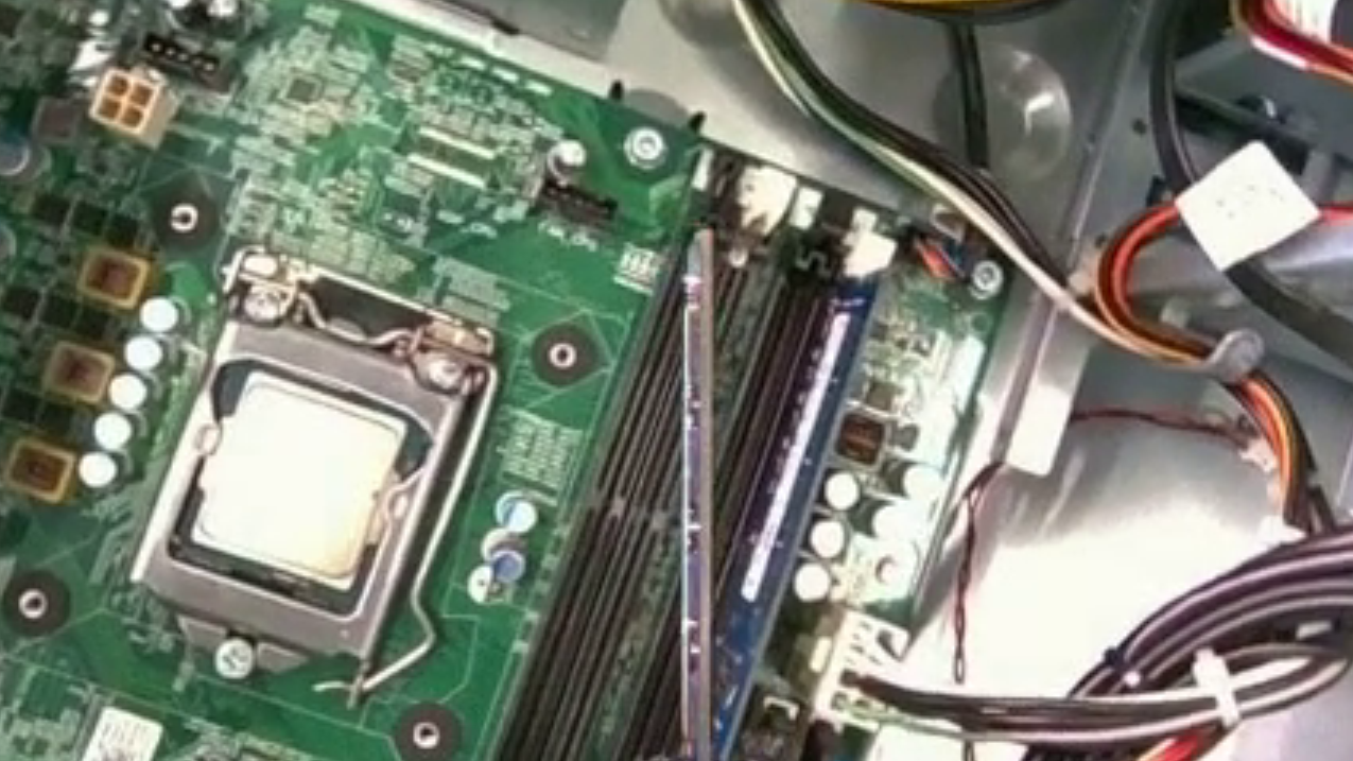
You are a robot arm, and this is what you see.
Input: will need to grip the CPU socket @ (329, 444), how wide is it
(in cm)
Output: Around 5.0cm across.
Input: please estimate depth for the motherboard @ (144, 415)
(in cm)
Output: 23.1cm.
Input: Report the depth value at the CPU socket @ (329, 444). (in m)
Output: Approximately 0.231m.
